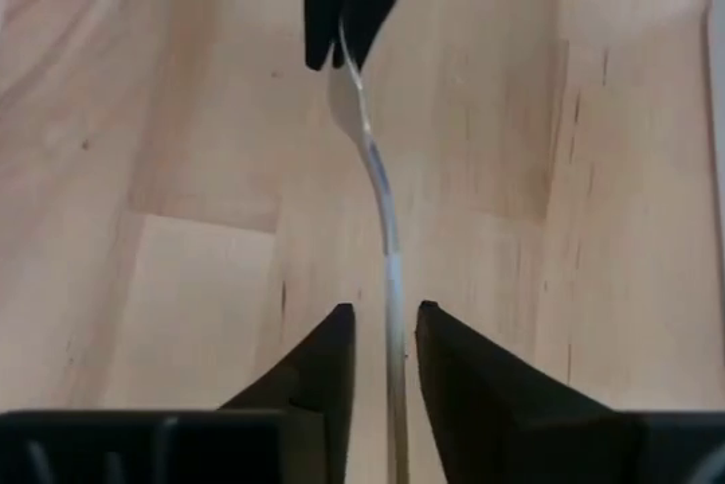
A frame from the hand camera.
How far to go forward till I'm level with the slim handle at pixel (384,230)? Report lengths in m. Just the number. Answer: 0.041
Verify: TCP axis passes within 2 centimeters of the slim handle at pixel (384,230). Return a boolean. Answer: True
